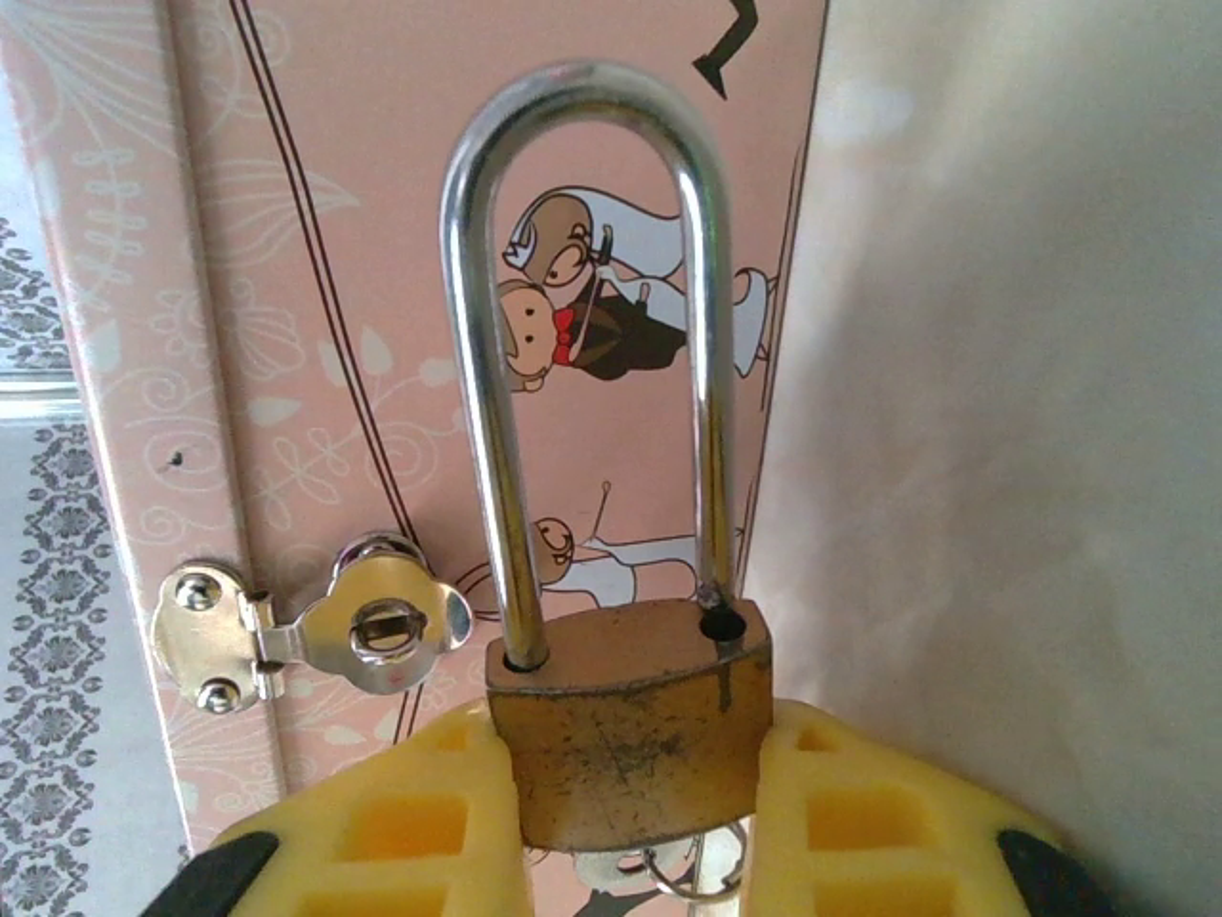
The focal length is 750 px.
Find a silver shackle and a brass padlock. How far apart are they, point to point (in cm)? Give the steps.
Silver shackle: at (587, 90), depth ≈ 6.2 cm
Brass padlock: at (634, 726), depth ≈ 7.6 cm
Offset in the image plane ≈ 5.8 cm
Depth offset = 7.6 - 6.2 = 1.4 cm
Straight-line distance = sqrt(offset in the image plane^2 + depth offset^2) = sqrt(5.8^2 + 1.4^2) = 6.0 cm
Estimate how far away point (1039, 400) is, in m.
0.06
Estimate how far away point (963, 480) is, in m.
0.07
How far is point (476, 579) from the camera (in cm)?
10.5
